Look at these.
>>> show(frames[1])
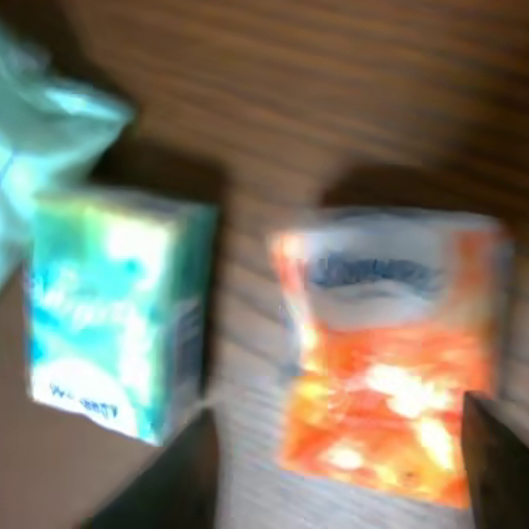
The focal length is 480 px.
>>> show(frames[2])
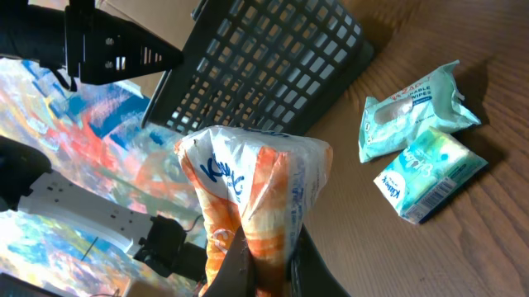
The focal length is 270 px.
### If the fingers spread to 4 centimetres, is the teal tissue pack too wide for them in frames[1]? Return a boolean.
true

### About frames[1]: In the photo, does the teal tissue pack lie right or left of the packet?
left

